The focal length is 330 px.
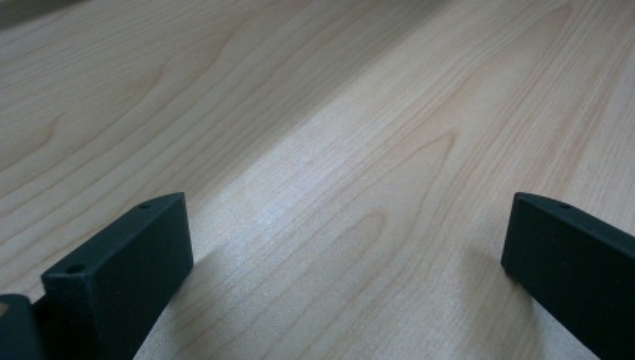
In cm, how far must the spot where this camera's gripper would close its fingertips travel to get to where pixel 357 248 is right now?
2.8

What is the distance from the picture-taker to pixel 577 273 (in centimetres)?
7.5

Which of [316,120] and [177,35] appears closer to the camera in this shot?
[316,120]

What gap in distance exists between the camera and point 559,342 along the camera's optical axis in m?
0.11

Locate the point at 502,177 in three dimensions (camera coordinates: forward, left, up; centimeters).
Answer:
(15.2, -8.7, 0.1)

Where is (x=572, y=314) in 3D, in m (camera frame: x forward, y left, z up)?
(0.077, -0.061, -0.032)

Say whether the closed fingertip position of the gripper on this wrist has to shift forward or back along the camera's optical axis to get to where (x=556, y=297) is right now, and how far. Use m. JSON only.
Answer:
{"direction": "back", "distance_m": 0.033}

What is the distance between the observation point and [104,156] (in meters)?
0.16

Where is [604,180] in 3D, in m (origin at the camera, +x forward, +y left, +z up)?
(0.148, -0.132, 0.000)

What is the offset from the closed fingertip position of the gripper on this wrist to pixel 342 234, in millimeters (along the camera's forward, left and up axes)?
(22, -1, -15)

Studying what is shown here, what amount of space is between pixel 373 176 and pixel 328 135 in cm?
3.4

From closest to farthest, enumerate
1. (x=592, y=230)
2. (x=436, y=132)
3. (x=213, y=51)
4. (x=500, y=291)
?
1. (x=592, y=230)
2. (x=500, y=291)
3. (x=436, y=132)
4. (x=213, y=51)

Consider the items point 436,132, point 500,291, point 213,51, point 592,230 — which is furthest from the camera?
point 213,51

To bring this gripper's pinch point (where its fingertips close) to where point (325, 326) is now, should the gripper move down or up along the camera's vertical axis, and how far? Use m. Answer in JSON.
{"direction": "down", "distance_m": 0.043}

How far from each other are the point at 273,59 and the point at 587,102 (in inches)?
7.40

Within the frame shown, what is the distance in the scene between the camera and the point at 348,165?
0.16 metres

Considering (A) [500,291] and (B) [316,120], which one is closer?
(A) [500,291]

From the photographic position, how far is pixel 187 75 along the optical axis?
204 mm

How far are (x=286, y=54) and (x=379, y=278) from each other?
15.9 centimetres

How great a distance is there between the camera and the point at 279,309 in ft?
0.38

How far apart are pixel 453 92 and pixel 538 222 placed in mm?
125

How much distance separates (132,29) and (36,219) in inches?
6.30

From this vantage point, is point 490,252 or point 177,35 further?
point 177,35

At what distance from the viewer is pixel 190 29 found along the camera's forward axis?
0.24m

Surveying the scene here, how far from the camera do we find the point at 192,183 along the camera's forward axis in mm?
153

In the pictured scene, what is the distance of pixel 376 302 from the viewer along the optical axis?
0.385ft

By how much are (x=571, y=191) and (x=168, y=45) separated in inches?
9.89
